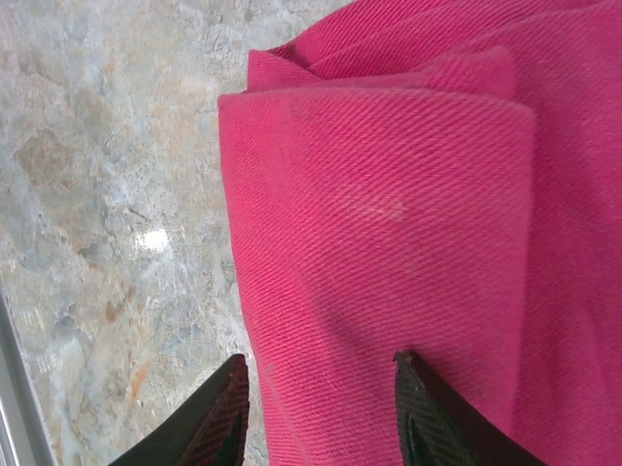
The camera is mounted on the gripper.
the pants at (390, 214) distance from lens	8.8 centimetres.
alignment offset from the tool axis to the pants at (390, 214)	1.5 centimetres right, 3.8 centimetres up.
